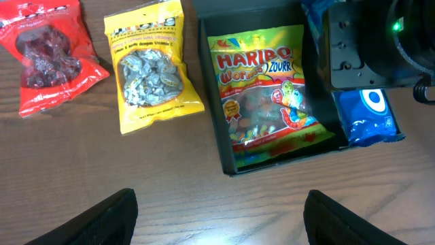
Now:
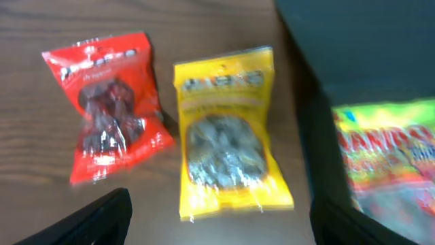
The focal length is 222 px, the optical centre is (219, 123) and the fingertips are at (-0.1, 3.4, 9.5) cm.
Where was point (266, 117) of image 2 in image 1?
[181, 50]
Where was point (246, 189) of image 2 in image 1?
[169, 104]
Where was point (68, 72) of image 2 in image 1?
[2, 25]
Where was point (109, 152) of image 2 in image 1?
[52, 88]
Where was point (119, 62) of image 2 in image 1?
[50, 15]
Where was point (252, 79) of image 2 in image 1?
[167, 22]
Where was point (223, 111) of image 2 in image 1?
[146, 47]
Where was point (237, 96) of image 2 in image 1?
[156, 35]
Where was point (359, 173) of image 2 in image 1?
[237, 81]
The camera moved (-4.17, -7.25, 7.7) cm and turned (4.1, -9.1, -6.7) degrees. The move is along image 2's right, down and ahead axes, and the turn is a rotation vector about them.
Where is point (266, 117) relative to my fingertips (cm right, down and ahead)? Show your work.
In image 1: (181, 50)
Lens distortion: small
Corrected for the turn = (181, 50) rotated by (-4.1, 9.1, 6.7) degrees = (225, 66)
Shift in y = 66 - 117 = -51 px
Pixels from centre = 66 - 123 = -57 px
Depth = (focal length * move down - pixels from centre * move ahead) / shift = (222 * (-7.25) - (-57) * 7.7) / (-51) = (-1609.5 - (-438.9)) / (-51) = -1170.6 / (-51) = 23.0 cm
Right of the camera = (x - centre x) * depth / focal length = (266 - 219) * 23.0 / 222 = 4.9 cm
Down from the camera = (y - centre y) * depth / focal length = (117 - 123) * 23.0 / 222 = -0.6 cm
From the fingertips = (right, down, depth) - fingertips = (4.9, -0.6, 23.0) - (-0.1, 3.4, 9.5) = (5.0, -4.0, 13.5) cm
Is that point where the fingertips would close? no
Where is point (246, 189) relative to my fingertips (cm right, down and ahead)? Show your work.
In image 1: (169, 104)
Lens distortion: small
Corrected for the turn = (169, 104) rotated by (-4.1, 9.1, 6.7) degrees = (207, 117)
Shift in y = 117 - 189 = -72 px
Pixels from centre = 117 - 123 = -6 px
Depth = (focal length * move down - pixels from centre * move ahead) / shift = (222 * (-7.25) - (-6) * 7.7) / (-72) = (-1609.5 - (-46.2)) / (-72) = -1563.3 / (-72) = 21.7 cm
Right of the camera = (x - centre x) * depth / focal length = (246 - 219) * 21.7 / 222 = 2.6 cm
Down from the camera = (y - centre y) * depth / focal length = (189 - 123) * 21.7 / 222 = 6.5 cm
From the fingertips = (right, down, depth) - fingertips = (2.6, 6.5, 21.7) - (-0.1, 3.4, 9.5) = (2.7, 3.1, 12.2) cm
Is that point where the fingertips would close? no
